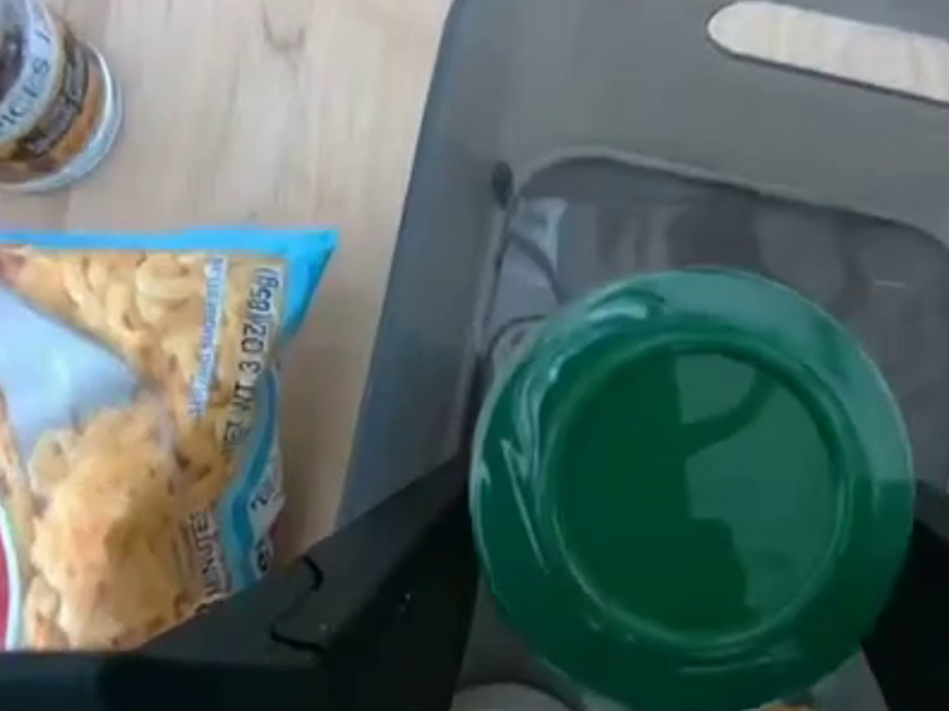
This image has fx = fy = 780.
Q1. If the camera focused exactly on the green lid, would the blue noodle pack be blurred because it lies behind the focus or in front of the focus?
A1. behind the focus

Q2. Measured horizontally, which side edge of the photo is a shorter distance from the blue noodle pack: right or left?
A2. left

Q3. From the camera's view, which side of the gripper, left or right, is the same side the blue noodle pack is on?
A3. left

Q4. Which of the green lid or the blue noodle pack could a straight wire from the camera reach using the shorter length?
A4. the green lid

